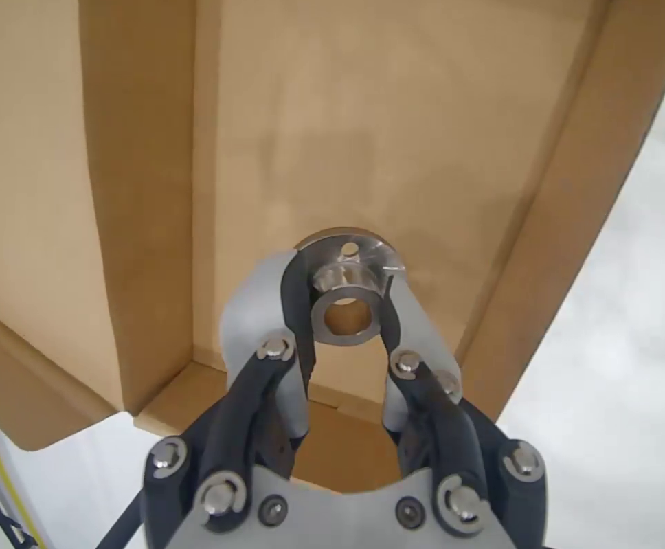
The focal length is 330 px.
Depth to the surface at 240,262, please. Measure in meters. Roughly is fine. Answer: About 0.22 meters from the camera.
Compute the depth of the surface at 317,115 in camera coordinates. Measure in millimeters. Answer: That's 179 millimeters.
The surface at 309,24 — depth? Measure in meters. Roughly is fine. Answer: I'd say 0.16 meters.
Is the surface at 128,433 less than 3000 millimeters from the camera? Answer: yes
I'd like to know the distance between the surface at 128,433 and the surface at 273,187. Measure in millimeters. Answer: Approximately 1464 millimeters.
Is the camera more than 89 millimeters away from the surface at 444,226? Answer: yes
